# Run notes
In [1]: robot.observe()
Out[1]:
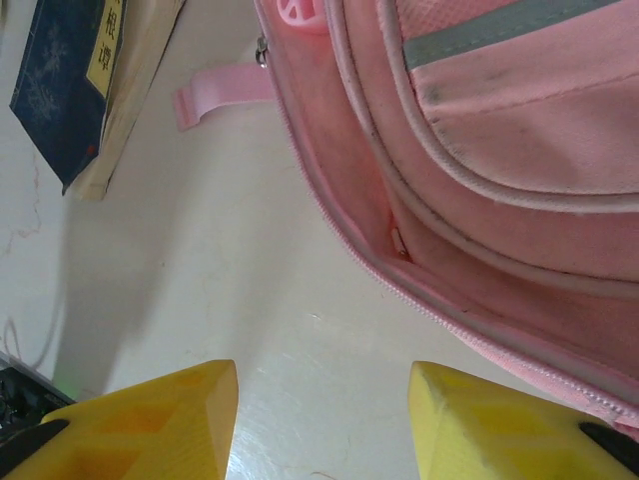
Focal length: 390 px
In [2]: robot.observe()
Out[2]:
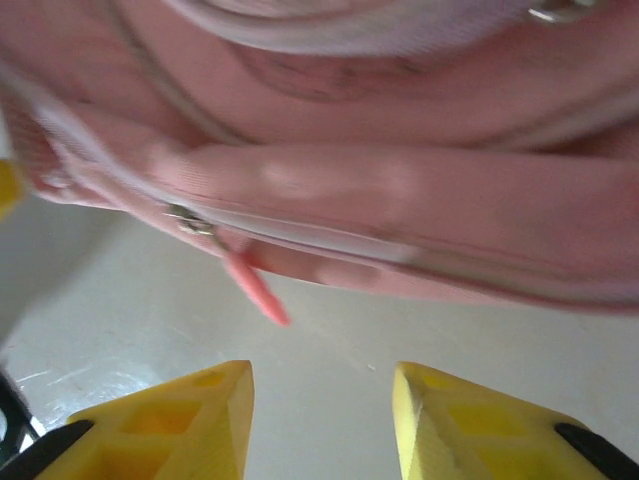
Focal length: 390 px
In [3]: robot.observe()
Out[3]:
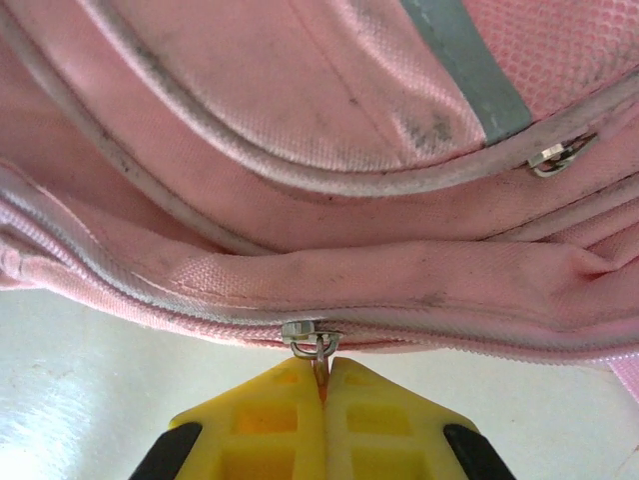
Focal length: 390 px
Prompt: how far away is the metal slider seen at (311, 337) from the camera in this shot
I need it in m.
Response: 0.106

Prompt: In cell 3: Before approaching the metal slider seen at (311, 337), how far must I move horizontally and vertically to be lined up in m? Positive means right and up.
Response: (-0.003, 0.001)

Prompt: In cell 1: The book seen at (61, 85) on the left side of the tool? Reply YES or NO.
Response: YES

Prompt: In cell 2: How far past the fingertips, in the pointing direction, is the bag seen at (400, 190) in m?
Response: 0.018

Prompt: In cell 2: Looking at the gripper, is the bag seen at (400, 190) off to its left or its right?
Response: right

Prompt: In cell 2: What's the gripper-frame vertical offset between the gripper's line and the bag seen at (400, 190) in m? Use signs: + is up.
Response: 0.041

